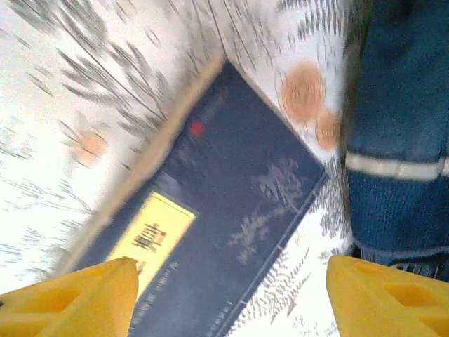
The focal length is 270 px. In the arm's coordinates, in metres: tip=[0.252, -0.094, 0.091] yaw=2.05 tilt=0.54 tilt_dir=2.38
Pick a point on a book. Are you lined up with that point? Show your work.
Book: at (231, 203)
Where the gripper would land: (168, 201)
Error right in the picture ≈ 0.040 m
Error up in the picture ≈ -0.010 m
Picture right, in the arm's axes = (cos(yaw), sin(yaw)) = (cos(2.05), sin(2.05)) = (-0.461, 0.887)
Picture up, in the arm's axes = (-sin(yaw), cos(yaw)) = (-0.887, -0.461)
Move = error right * picture right + error up * picture up = 0.040 * (-0.461, 0.887) + (-0.010) * (-0.887, -0.461) = (-0.010, 0.040) m
Target = tip + move = (0.252, -0.094) + (-0.010, 0.040) = (0.242, -0.054) m
Distance to move = sqrt((-0.010)^2 + 0.040^2) = 0.041 m
Lined up (within 0.02 m)? 0.041 >= 0.02, so no
